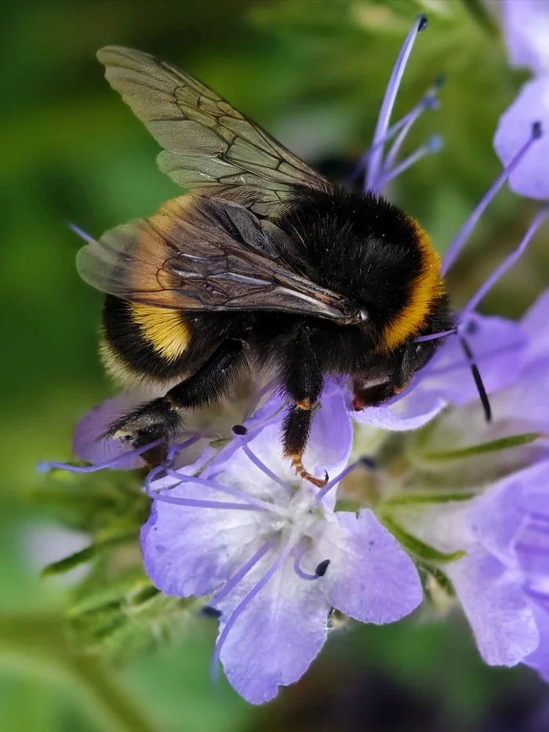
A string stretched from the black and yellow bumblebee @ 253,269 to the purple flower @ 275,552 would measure 15 mm.
